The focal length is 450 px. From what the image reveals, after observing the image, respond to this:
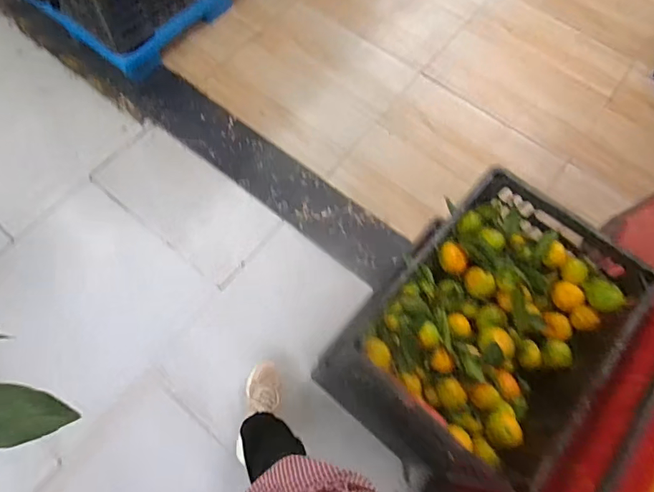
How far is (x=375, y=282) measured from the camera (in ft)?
4.782

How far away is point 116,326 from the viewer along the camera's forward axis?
125.7 cm

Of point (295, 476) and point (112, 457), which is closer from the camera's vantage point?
point (295, 476)

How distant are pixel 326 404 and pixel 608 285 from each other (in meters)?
0.824

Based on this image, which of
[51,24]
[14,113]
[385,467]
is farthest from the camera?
[51,24]

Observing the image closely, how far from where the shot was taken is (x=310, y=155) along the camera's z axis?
1.574 metres

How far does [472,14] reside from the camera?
2.049 meters

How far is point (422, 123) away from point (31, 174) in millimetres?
1391

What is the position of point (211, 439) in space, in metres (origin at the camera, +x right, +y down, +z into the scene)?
(-0.328, 0.534, 1.249)

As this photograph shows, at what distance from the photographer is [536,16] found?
80.24 inches

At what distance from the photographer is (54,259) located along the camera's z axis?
51.49 inches

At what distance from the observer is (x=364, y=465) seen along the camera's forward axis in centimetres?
137.1

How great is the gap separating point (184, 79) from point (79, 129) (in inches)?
17.12

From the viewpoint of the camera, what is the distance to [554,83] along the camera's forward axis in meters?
2.045

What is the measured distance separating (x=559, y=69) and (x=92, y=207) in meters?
2.010

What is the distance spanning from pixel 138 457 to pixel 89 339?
0.346m

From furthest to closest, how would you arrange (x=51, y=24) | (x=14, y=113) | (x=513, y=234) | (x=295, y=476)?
(x=51, y=24) → (x=14, y=113) → (x=513, y=234) → (x=295, y=476)

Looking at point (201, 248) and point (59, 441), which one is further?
point (201, 248)

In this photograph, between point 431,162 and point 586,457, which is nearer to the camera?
point 586,457

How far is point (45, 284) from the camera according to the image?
1.272 m

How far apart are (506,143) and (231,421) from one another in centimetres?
138.1

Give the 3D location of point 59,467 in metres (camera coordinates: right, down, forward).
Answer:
(-0.683, 0.562, 1.104)

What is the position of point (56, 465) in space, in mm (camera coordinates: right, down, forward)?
(-688, 553, 1099)
